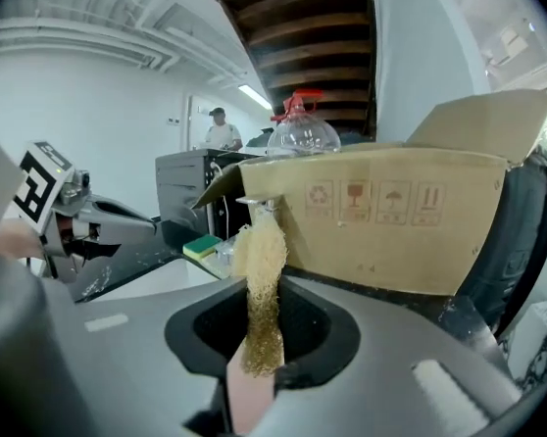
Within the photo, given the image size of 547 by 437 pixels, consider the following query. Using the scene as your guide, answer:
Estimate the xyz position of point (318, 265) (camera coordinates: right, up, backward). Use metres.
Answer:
(0.096, -0.101, -0.312)

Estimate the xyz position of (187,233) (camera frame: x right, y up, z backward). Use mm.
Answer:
(-296, -57, -470)

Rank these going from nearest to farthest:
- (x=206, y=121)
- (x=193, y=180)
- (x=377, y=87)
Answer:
(x=193, y=180)
(x=377, y=87)
(x=206, y=121)

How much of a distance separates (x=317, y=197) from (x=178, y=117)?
2688 millimetres

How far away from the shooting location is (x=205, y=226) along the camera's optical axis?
643 millimetres

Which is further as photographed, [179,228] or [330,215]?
[179,228]

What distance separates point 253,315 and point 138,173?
238.7 cm

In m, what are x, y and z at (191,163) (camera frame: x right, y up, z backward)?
(-0.363, 0.241, -0.573)

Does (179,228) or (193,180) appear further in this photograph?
(193,180)

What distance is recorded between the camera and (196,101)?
6.308 feet

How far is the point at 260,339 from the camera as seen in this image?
0.09 m

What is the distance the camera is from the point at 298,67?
1.13 m

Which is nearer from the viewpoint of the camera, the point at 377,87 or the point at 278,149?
the point at 278,149

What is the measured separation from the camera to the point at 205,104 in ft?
6.83

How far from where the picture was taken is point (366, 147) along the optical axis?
531 millimetres

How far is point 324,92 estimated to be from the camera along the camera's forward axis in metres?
1.35

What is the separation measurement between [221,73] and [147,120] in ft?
4.83

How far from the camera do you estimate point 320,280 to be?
0.986 feet

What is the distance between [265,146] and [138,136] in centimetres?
180.2

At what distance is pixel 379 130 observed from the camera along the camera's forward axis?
1.38m

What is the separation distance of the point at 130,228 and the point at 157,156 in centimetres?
232.9

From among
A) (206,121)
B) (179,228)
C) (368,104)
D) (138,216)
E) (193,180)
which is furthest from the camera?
(206,121)

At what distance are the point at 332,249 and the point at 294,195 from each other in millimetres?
129
